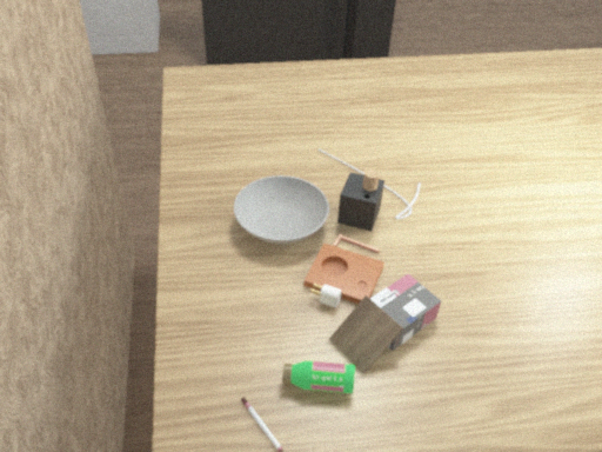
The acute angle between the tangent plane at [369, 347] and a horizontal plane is 36°.
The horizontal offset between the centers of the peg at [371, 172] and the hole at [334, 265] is 6.6in.
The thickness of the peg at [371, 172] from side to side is 1.1in.
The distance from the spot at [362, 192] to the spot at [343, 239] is 3.8in.
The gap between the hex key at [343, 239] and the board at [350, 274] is 0.3in.
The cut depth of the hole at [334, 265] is 0.5in.
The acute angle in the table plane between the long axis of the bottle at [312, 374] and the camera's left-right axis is 5°.
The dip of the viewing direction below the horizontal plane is 44°.
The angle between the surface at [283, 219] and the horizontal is 0°.
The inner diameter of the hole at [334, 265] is 1.9in.
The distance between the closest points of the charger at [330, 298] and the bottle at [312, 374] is 5.0in.
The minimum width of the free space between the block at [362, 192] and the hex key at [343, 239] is 1.4in.
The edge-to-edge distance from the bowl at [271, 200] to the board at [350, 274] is 1.0in.
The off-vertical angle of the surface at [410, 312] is 89°.
